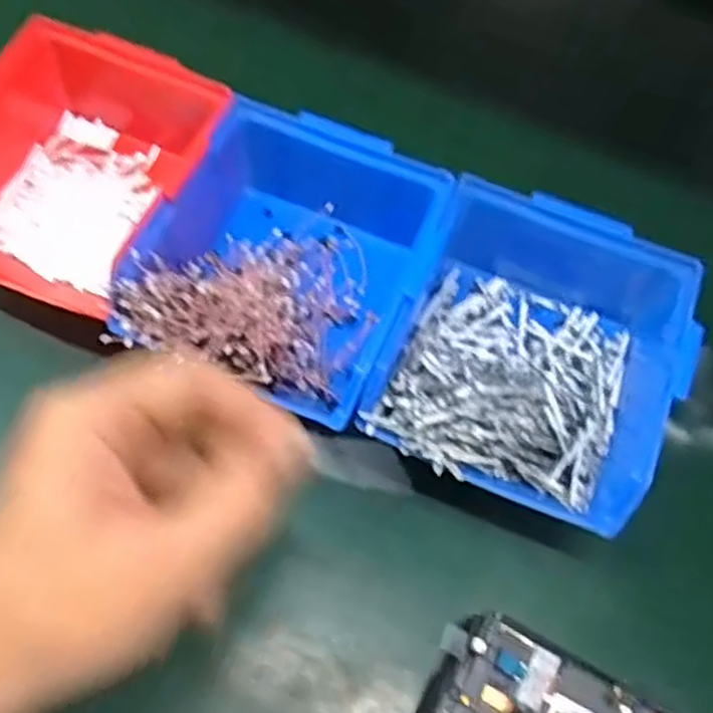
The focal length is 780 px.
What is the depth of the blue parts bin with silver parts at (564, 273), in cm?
37.4
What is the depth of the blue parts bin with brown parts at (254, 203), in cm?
38.3
